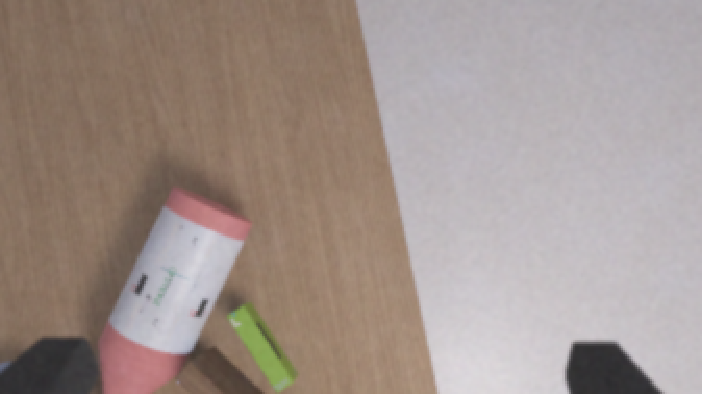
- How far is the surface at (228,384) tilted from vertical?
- About 1°
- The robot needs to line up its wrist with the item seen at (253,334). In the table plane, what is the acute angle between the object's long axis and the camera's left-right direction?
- About 56°
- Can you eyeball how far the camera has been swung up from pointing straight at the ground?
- About 5°
